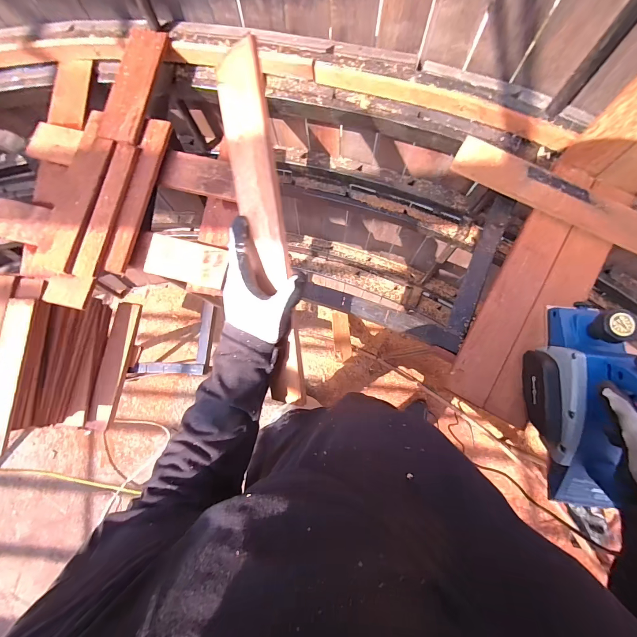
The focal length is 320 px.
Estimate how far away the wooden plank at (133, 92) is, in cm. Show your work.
Opposite edges: (150, 30), (116, 141)
True span ≈ 19.6 cm
Apparent span = √((150 - 116)² + (141 - 30)²) = 116 px
Depth = focal length × true span / apparent span = 320 × 19.6 / 116 = 54.1 cm
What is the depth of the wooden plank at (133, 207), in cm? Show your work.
Opposite edges: (161, 120), (114, 274)
True span ≈ 25.8 cm
Apparent span = √((161 - 114)² + (274 - 120)²) = 161 px
Depth = focal length × true span / apparent span = 320 × 25.8 / 161 = 51.3 cm
